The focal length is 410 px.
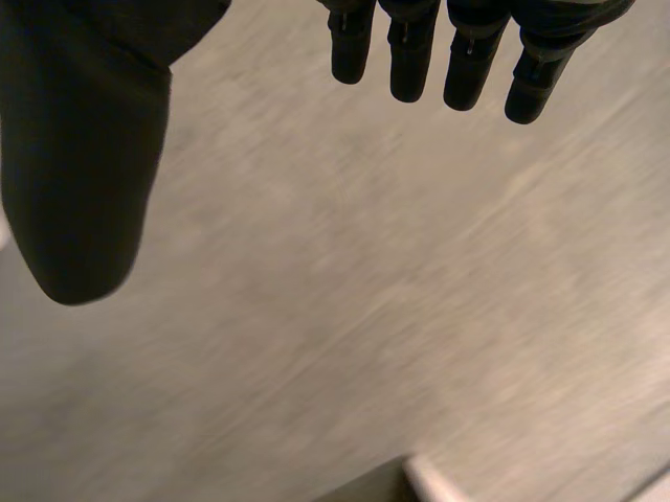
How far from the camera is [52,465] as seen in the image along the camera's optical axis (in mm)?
740

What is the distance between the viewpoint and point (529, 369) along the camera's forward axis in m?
1.073

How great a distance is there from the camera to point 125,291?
657 mm

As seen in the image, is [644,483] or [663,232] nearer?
[663,232]

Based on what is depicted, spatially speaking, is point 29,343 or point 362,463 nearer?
point 29,343

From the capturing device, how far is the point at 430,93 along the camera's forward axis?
689 millimetres

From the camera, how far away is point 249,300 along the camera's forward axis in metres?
0.736

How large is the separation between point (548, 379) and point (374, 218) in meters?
0.754

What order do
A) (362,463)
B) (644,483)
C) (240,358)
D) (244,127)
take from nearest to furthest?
(244,127), (240,358), (362,463), (644,483)

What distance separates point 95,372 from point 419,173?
66.0cm

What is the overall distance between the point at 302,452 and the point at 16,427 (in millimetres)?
547

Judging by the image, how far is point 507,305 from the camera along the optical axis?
3.109ft

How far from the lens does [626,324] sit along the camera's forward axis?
1128mm

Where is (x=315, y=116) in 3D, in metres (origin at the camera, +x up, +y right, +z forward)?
(0.206, -0.025, 0.646)

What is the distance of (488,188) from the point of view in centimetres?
80.1

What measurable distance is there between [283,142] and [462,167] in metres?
0.341

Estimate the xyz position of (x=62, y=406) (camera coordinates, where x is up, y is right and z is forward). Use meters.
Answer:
(-0.273, -0.462, 0.701)

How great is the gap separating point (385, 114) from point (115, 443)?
0.772m

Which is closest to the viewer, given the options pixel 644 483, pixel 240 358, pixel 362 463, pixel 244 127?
pixel 244 127

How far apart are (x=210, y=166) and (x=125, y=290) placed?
0.798 ft

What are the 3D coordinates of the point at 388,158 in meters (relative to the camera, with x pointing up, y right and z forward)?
(0.154, 0.099, 0.713)

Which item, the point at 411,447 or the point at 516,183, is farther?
the point at 411,447

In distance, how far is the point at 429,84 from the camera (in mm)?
681
